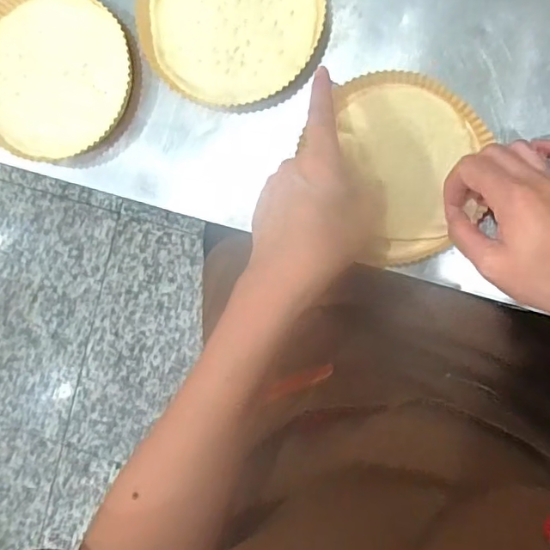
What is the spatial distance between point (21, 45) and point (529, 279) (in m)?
0.458

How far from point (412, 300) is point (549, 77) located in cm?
29.2

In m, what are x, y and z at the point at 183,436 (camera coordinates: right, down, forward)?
(-0.052, 0.093, 0.322)

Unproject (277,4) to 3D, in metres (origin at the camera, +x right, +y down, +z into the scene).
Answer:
(0.002, -0.221, 0.420)

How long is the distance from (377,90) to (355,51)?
0.122ft

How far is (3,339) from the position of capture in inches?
57.33

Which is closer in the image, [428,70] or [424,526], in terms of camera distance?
[424,526]

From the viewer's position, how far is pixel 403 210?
404 millimetres

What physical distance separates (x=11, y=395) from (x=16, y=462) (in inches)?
6.96

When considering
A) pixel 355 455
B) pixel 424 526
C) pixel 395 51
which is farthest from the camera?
pixel 395 51

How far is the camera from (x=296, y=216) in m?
0.319

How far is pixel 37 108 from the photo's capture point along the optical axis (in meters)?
0.474

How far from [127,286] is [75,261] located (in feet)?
0.513

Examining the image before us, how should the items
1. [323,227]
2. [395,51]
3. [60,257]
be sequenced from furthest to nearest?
[60,257] → [395,51] → [323,227]

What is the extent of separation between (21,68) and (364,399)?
0.407 metres

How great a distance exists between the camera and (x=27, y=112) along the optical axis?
0.476m

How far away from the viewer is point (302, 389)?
0.421 meters

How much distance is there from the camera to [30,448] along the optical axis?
57.30 inches

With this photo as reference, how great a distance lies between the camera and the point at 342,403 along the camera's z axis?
0.405 metres

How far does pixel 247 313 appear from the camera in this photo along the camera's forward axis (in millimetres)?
319

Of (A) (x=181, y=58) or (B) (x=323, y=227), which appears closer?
(B) (x=323, y=227)

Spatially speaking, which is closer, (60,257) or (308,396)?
(308,396)

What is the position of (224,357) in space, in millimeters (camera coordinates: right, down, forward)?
(-29, 48, 320)
